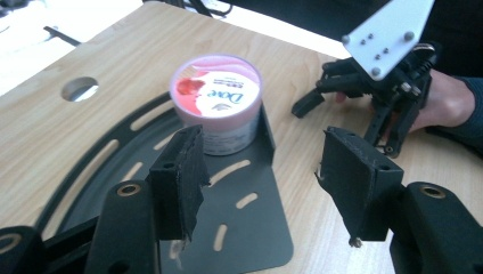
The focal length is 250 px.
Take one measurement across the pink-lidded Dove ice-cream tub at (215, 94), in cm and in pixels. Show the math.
Real size ≈ 11.3 cm
Opposite edges: (215, 54), (215, 154)
Apparent size = 154 - 54 = 100 px
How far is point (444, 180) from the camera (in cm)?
27.4
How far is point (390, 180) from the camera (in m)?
0.073
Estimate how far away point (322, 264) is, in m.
0.225
